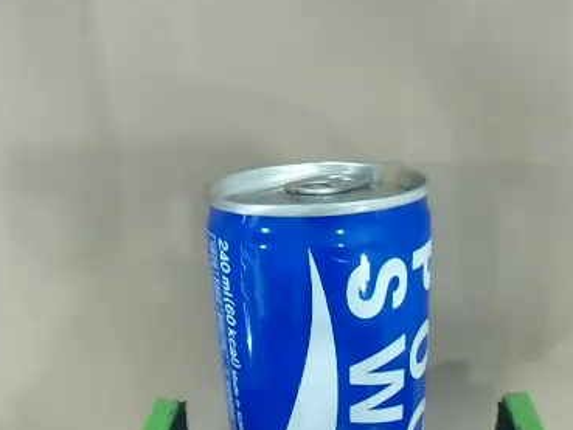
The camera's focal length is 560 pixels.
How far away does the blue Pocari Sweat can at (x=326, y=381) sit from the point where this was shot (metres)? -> Roughly 0.113 metres.
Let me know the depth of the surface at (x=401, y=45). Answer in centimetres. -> Depth: 13.7 centimetres.
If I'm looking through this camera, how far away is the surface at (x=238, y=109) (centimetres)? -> 14.9 centimetres, roughly.
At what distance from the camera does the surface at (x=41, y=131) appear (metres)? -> 0.161 metres.
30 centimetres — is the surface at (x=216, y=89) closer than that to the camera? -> Yes
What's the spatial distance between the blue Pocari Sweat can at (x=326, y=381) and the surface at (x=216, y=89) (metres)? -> That's roughly 0.081 metres.
